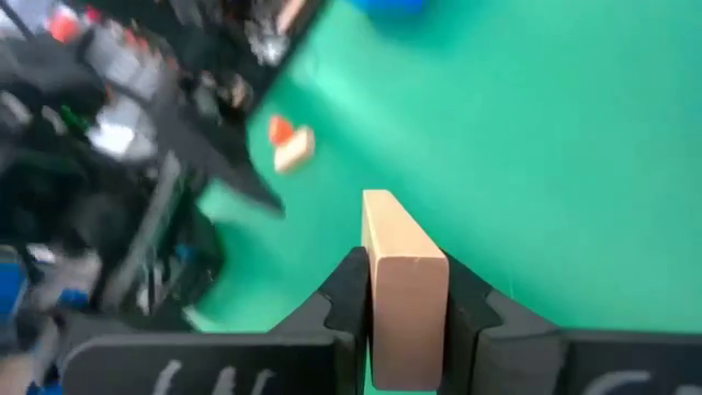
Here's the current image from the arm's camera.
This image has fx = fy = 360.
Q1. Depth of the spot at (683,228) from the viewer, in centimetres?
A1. around 16.6 cm

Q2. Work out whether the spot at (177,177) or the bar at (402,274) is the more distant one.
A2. the spot at (177,177)

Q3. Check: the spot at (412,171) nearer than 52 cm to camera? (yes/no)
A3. yes

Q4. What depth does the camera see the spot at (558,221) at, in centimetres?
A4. around 20.6 cm

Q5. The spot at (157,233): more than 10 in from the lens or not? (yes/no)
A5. no

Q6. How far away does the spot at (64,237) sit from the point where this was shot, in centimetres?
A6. around 18.5 cm

